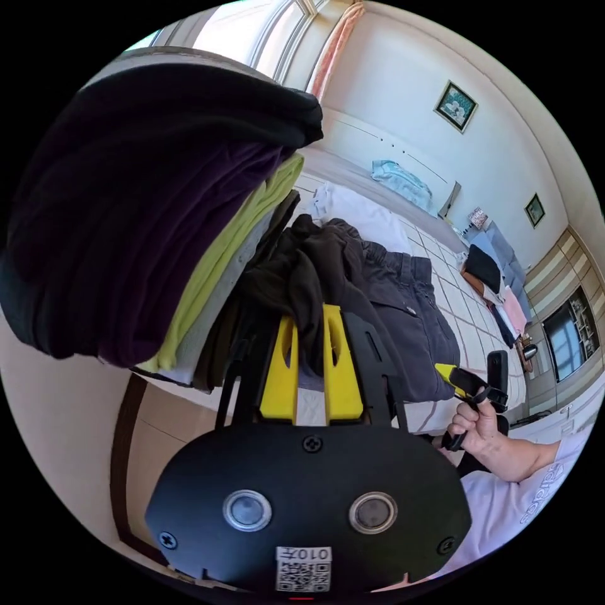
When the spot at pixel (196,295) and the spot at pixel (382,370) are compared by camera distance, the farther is the spot at pixel (196,295).
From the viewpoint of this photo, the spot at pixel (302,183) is 0.683 m away.
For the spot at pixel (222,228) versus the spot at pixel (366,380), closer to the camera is the spot at pixel (366,380).
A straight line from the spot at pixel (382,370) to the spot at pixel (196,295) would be 0.130 m long.
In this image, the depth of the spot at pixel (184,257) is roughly 0.089 m.
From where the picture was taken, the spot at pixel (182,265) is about 0.087 m away.
